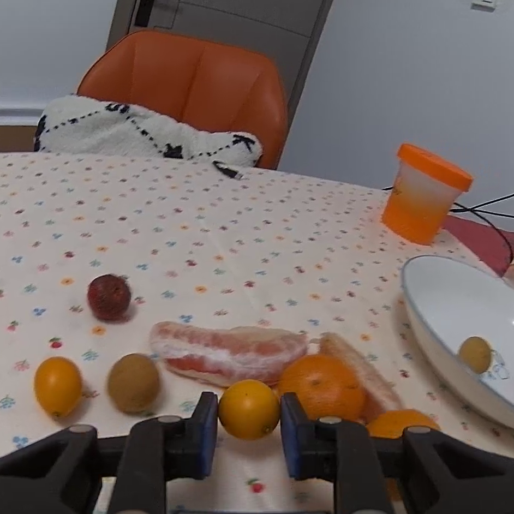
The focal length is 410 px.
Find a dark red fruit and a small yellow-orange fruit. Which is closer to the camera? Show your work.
Dark red fruit: pixel (109, 297), depth ~ 21.1 cm
Small yellow-orange fruit: pixel (247, 408), depth ~ 14.7 cm
Depths: 14.7 < 21.1
Closer to the camera: small yellow-orange fruit
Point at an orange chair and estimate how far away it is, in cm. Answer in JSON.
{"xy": [189, 83], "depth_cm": 82.4}
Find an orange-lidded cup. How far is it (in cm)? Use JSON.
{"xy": [424, 195], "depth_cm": 43.9}
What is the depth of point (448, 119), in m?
1.015
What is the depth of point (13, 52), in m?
1.094
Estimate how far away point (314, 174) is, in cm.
161.5
